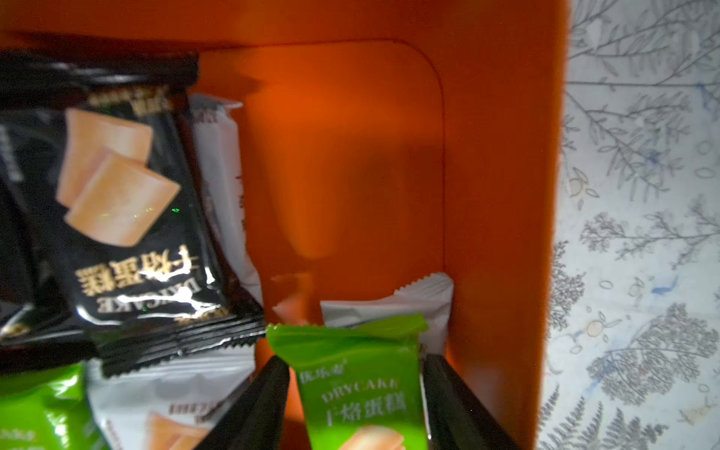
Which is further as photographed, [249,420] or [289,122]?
[289,122]

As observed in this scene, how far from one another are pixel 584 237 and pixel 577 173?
2.9 centimetres

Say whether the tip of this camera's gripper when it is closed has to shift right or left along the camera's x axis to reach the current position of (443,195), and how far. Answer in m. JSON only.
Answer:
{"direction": "right", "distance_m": 0.036}

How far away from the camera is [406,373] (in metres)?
0.085

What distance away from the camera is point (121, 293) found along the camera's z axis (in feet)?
0.240

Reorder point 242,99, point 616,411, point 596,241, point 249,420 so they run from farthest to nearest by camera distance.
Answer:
point 616,411 → point 596,241 → point 242,99 → point 249,420

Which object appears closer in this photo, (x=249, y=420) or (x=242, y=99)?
(x=249, y=420)

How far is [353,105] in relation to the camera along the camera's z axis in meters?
0.097

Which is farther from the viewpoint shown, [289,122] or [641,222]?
[641,222]

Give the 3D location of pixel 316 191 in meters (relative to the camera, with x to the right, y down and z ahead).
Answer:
(-0.016, -0.013, 0.102)

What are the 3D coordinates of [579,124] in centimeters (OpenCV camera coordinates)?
(9.5, -4.0, 10.7)

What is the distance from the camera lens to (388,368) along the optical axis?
0.276 feet

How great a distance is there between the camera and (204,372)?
84 millimetres

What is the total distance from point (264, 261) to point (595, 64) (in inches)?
6.12

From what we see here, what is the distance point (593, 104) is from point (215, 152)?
0.487 ft

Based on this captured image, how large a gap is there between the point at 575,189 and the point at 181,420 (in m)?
0.175

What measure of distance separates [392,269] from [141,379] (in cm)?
9.6

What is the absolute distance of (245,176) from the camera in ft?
0.322

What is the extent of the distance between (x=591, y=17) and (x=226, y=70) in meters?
0.141

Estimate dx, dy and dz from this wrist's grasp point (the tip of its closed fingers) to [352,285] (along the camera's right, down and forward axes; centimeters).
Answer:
(-0.2, -2.6, 1.6)

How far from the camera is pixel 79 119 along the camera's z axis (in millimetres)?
63

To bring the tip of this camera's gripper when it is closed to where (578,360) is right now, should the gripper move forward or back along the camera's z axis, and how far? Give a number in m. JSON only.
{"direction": "forward", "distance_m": 0.038}

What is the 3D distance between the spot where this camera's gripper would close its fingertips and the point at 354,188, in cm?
6.5

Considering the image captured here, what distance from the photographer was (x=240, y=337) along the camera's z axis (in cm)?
8.6

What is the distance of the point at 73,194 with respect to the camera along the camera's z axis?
66 mm

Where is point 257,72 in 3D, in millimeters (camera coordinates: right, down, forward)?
(-36, -52, 92)

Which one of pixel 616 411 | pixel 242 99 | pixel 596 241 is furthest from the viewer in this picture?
pixel 616 411
